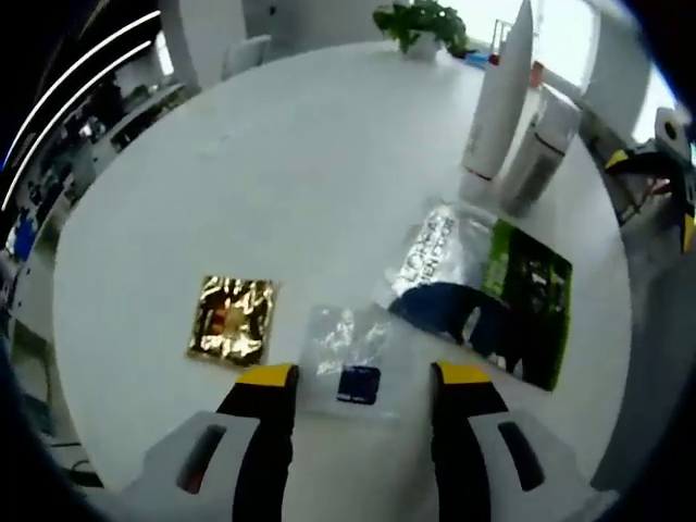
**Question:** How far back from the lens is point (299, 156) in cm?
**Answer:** Roughly 22.6 cm from the viewpoint.

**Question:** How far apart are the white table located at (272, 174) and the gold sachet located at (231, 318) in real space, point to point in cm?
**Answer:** It's about 14.6 cm.

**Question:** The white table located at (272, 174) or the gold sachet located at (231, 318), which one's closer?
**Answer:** Looks like the gold sachet.

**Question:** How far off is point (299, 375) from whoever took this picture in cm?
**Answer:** Maybe 12.0 cm.

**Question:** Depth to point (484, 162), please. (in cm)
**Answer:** 14.6 cm, roughly.

